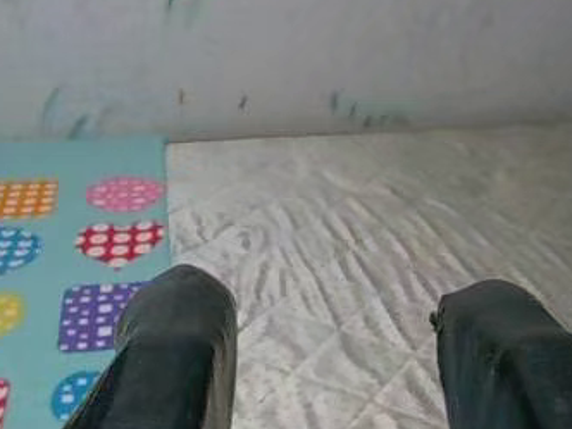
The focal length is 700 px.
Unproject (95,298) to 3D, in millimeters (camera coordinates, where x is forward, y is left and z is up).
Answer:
(867, 239, -107)

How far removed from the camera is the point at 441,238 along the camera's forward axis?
101.8 cm

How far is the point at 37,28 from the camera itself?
4.084ft

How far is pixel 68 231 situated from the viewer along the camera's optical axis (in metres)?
1.010

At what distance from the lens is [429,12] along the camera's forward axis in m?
1.372

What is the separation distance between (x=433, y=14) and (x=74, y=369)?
0.981 meters

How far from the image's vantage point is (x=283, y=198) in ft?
3.727

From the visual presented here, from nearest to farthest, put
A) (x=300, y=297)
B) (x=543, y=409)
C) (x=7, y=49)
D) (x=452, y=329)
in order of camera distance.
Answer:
(x=543, y=409), (x=452, y=329), (x=300, y=297), (x=7, y=49)

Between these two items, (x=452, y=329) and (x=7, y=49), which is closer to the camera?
(x=452, y=329)

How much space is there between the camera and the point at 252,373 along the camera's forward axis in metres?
0.748

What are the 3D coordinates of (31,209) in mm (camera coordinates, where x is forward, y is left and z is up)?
(1067, 389, 7)

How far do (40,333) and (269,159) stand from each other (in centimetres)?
59.5

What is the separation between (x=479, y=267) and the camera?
94.9 centimetres

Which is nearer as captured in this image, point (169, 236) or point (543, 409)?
point (543, 409)

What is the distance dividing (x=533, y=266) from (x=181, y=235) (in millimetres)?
498

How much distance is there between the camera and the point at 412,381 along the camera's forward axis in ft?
2.421

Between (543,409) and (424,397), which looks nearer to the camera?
(543,409)

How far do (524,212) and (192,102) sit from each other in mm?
643

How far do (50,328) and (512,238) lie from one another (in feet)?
2.154

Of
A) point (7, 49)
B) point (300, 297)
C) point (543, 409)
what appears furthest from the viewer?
point (7, 49)

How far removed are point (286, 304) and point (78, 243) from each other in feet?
1.066

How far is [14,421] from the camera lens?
67.6 centimetres

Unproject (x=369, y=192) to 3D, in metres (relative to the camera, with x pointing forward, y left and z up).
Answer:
(1.161, -0.139, 0.035)
